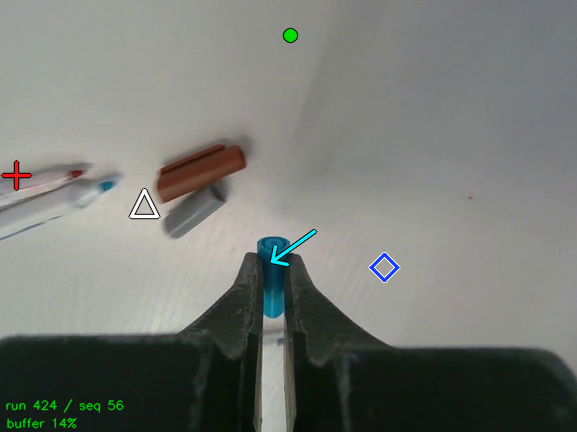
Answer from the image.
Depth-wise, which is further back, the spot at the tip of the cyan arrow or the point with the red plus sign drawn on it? Looks like the point with the red plus sign drawn on it.
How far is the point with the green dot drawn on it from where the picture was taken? Approximately 155mm.
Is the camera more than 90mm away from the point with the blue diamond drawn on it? yes
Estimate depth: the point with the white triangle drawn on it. Roughly 184mm.
